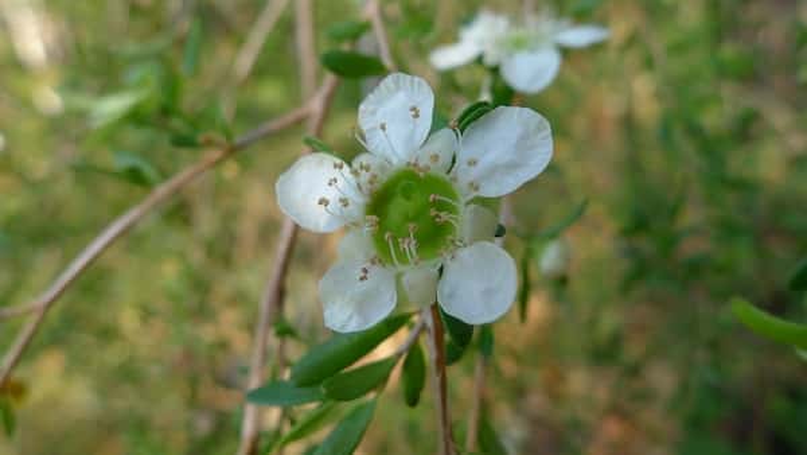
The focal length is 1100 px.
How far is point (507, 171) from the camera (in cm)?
5.9
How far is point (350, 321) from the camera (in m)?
0.058
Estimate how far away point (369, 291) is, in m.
0.059
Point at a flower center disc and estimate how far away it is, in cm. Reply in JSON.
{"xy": [413, 216], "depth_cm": 6.2}
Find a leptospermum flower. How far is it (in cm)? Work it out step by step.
Position in the image: (416, 207)
Edges: (322, 296), (523, 108)
Apparent size = sqrt((523 - 322)**2 + (296 - 108)**2) = 275 px
Actual size ~ 1.5 cm
Depth = focal length * actual size / apparent size = 1100 * 1.5 / 275 = 6.0 cm
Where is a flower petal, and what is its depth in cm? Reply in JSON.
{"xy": [503, 151], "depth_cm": 5.8}
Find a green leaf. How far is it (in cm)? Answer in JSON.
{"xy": [342, 352], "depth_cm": 6.1}
